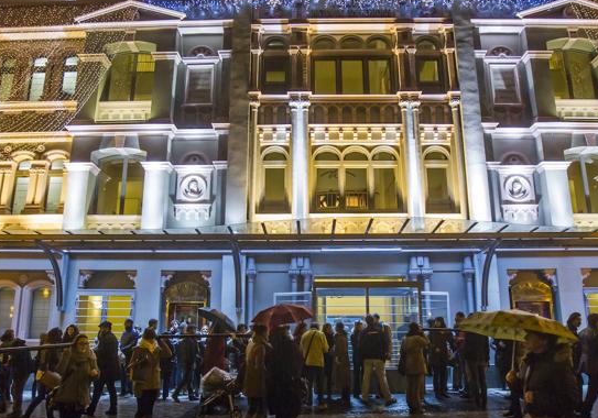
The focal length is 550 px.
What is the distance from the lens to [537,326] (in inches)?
198

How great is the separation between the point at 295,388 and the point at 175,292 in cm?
1170

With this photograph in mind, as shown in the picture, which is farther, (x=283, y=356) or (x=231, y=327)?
(x=231, y=327)

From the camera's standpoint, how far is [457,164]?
1969cm

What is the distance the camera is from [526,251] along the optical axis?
729 inches

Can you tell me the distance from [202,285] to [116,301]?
3.06m

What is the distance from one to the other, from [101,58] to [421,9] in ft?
40.9

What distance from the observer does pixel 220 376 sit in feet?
37.3

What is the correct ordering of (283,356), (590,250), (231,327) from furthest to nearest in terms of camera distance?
(590,250) → (231,327) → (283,356)

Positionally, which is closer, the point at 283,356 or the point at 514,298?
the point at 283,356

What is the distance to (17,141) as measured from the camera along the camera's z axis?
20.6m

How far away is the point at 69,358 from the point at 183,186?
1225cm

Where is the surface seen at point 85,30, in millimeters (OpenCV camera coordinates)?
(-8303, -6959, 21628)

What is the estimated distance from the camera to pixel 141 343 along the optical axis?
8.82 meters

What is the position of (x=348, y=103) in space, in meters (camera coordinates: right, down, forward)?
(1.86, -3.94, 20.49)

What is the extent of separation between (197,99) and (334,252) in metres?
8.01

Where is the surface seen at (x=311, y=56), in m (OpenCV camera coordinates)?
(0.48, -5.93, 21.34)

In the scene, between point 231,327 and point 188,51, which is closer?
point 231,327

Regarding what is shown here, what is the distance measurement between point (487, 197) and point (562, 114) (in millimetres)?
4562

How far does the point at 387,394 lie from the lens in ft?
40.7

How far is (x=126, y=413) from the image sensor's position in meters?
12.3

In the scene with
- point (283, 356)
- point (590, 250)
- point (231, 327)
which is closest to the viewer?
point (283, 356)

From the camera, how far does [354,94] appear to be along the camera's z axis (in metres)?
20.6
